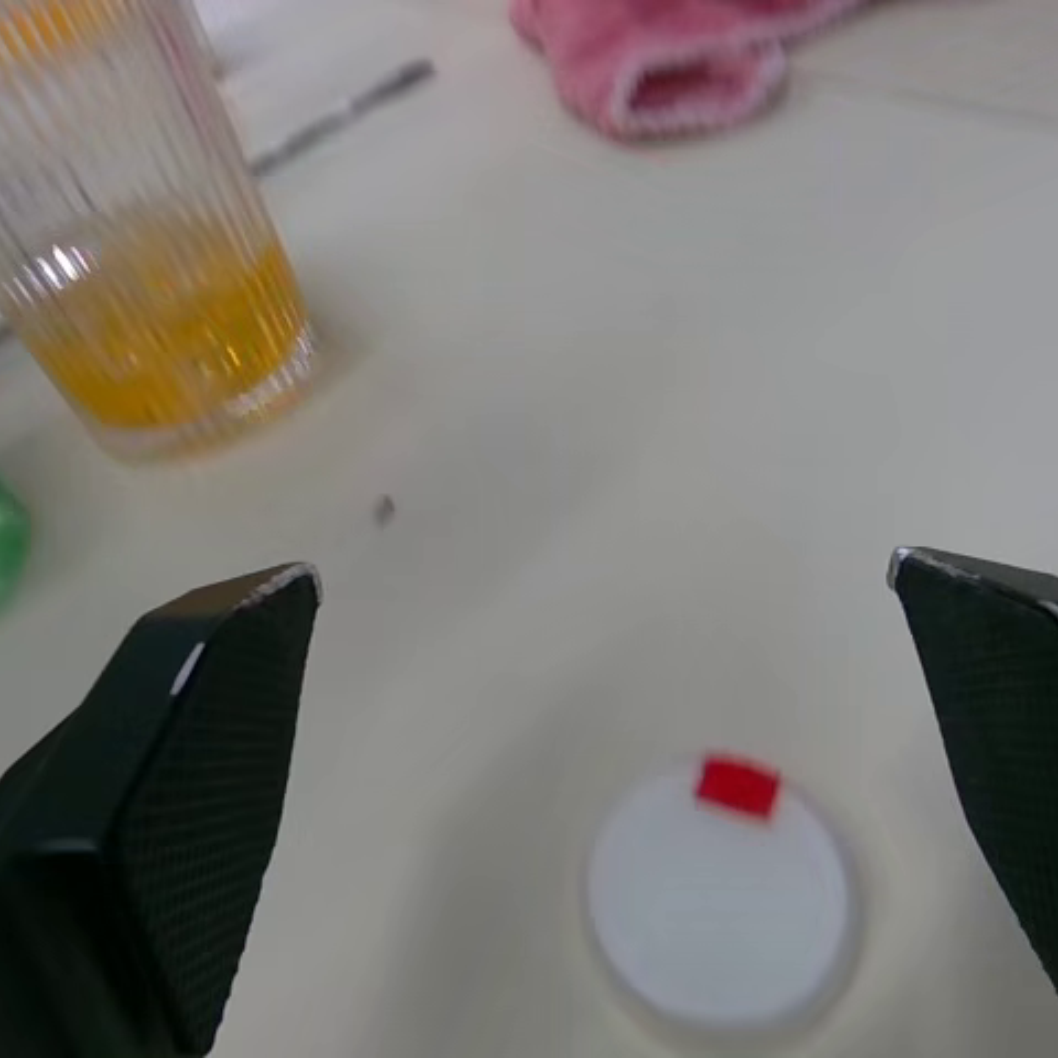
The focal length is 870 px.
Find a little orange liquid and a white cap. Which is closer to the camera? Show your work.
Little orange liquid: pixel (150, 333), depth: about 20.0 cm
White cap: pixel (717, 895), depth: about 11.7 cm
Compare the depths: 11.7 < 20.0
Answer: white cap
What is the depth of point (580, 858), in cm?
13.1
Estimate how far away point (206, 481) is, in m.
0.214
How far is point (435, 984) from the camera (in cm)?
12.1
